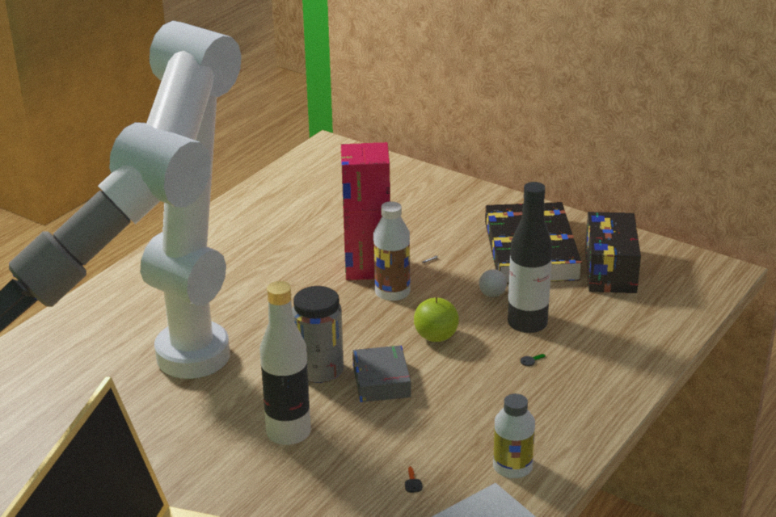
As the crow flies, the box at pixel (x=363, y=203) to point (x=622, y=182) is 0.5 m.
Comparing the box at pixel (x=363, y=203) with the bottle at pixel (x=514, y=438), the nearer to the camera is the bottle.
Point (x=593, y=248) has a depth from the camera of 2.1 m.
